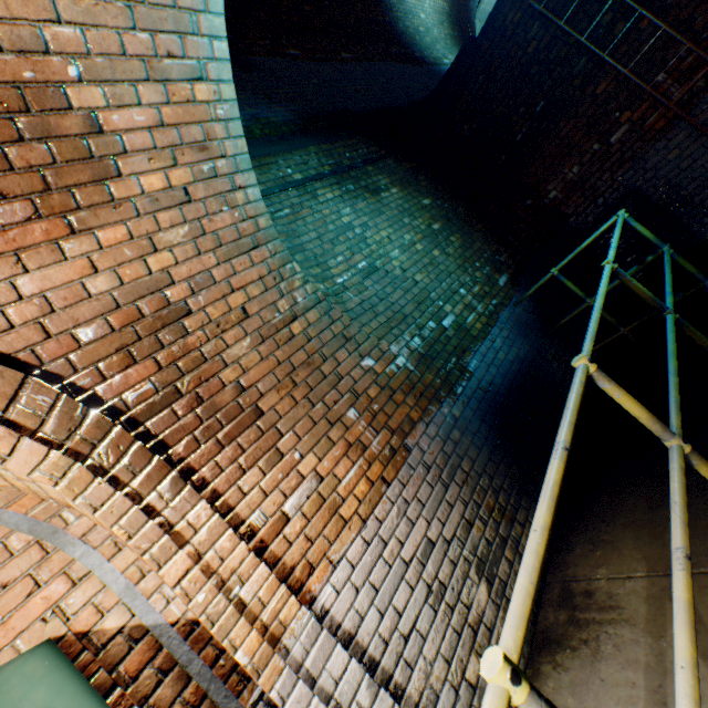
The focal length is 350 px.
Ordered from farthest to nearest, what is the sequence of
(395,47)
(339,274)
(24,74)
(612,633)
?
(395,47)
(339,274)
(612,633)
(24,74)

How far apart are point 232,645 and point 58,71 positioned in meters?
2.51

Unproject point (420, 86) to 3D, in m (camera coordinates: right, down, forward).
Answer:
(1.49, -5.95, 7.89)

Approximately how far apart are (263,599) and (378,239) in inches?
135

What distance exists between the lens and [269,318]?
243 centimetres

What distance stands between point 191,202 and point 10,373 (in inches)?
47.9

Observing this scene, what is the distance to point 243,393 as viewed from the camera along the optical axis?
2189mm

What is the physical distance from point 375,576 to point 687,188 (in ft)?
19.2

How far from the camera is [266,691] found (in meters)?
1.67

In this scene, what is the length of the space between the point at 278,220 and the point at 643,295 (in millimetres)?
3024

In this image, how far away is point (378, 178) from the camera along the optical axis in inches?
188

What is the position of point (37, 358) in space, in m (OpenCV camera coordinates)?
(-1.39, 0.02, 1.55)

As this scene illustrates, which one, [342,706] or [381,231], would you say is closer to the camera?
[342,706]

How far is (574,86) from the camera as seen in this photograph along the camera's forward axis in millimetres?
4586

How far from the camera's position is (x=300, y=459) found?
7.27 ft

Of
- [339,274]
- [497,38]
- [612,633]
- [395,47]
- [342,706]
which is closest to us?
[342,706]

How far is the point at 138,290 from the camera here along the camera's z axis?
6.10 ft

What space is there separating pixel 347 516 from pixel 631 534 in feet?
5.90

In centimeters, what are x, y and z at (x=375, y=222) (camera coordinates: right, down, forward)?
(25, -154, 415)

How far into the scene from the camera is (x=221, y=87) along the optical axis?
2.03 m

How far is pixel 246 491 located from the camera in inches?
78.1

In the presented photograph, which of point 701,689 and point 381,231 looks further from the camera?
point 381,231

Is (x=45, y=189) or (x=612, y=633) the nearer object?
(x=45, y=189)
